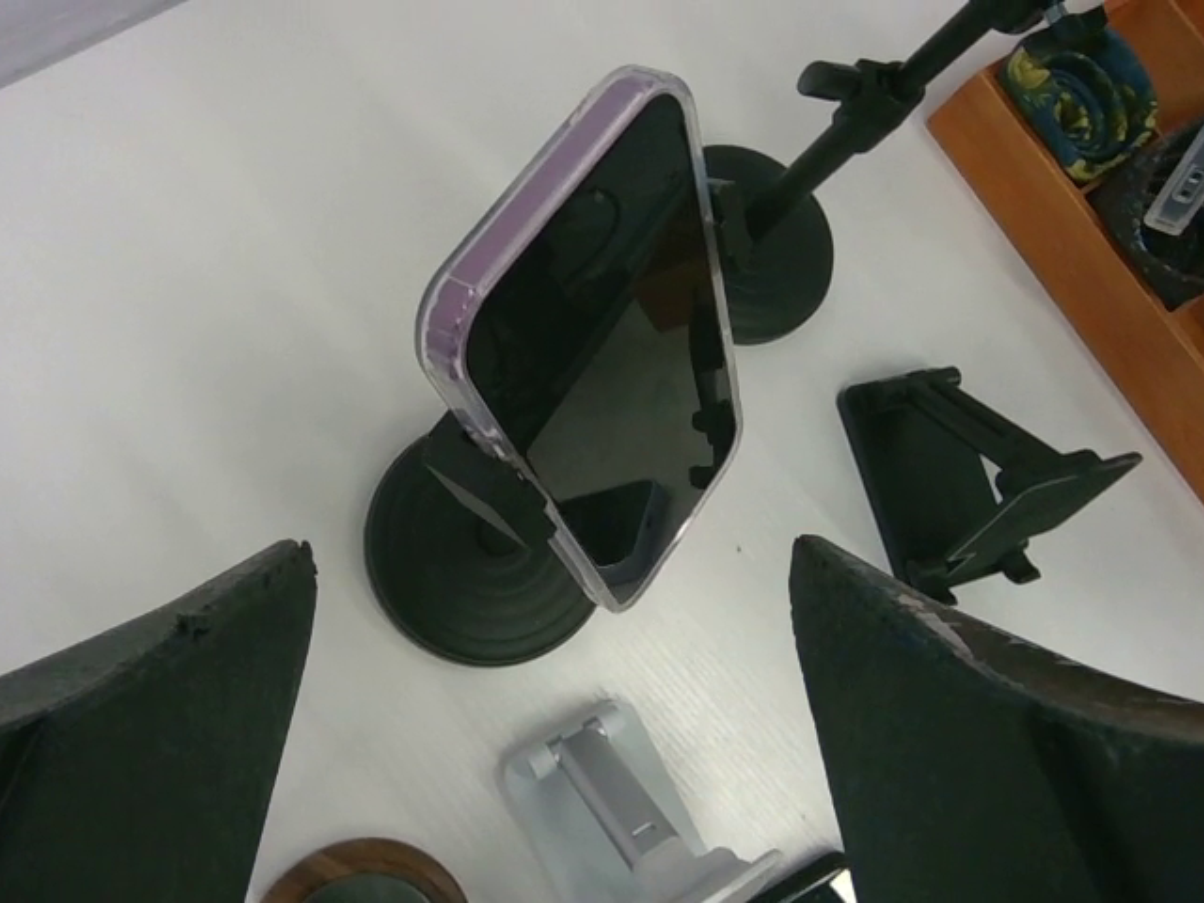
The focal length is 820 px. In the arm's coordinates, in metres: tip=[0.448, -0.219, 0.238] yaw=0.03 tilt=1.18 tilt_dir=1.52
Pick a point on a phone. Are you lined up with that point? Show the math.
Phone: at (572, 339)
Where the gripper would land, going straight down: (456, 635)
Gap right in the image ≈ 0.005 m
Gap up in the image ≈ 0.042 m
Image right, in the arm's axes = (cos(yaw), sin(yaw)) = (cos(0.03), sin(0.03)) = (1.000, 0.030)
Image up, in the arm's axes = (-sin(yaw), cos(yaw)) = (-0.030, 1.000)
Move = gap right × image right + gap up × image up = 0.005 × (1.000, 0.030) + 0.042 × (-0.030, 1.000) = (0.004, 0.042) m
Goal = tip + move = (0.448, -0.219) + (0.004, 0.042) = (0.452, -0.177) m
Distance to move = √(0.004² + 0.042²) = 0.042 m
Lined up (within 0.02 m)? 0.042 ≥ 0.02, so no
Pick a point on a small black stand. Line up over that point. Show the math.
Small black stand: at (920, 431)
Where the gripper would land, going straight down: (456, 635)
Gap right in the image ≈ 0.243 m
Gap up in the image ≈ 0.108 m
Image right, in the arm's axes = (cos(yaw), sin(yaw)) = (cos(0.03), sin(0.03)) = (1.000, 0.030)
Image up, in the arm's axes = (-sin(yaw), cos(yaw)) = (-0.030, 1.000)
Move = gap right × image right + gap up × image up = 0.243 × (1.000, 0.030) + 0.108 × (-0.030, 1.000) = (0.240, 0.115) m
Goal = tip + move = (0.448, -0.219) + (0.240, 0.115) = (0.688, -0.104) m
Distance to move = √(0.240² + 0.115²) = 0.266 m
Lined up before the move (within 0.02 m)? 0.266 ≥ 0.02, so no
